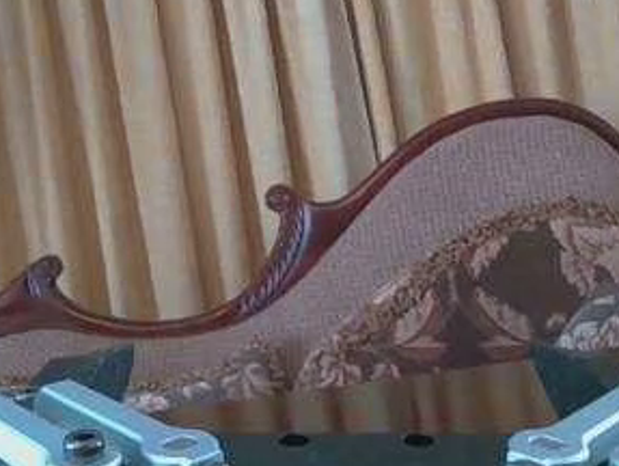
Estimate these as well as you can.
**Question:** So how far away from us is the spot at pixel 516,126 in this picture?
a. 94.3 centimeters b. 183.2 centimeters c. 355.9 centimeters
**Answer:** b

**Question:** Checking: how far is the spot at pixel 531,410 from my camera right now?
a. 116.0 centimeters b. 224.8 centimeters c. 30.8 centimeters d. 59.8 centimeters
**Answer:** d

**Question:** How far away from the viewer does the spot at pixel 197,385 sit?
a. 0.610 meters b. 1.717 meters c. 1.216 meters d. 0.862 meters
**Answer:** b

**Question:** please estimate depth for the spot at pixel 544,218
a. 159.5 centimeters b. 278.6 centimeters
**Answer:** a

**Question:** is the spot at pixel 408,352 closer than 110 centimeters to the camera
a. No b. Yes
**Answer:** a

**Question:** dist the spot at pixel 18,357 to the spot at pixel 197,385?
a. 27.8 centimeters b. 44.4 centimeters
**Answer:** b

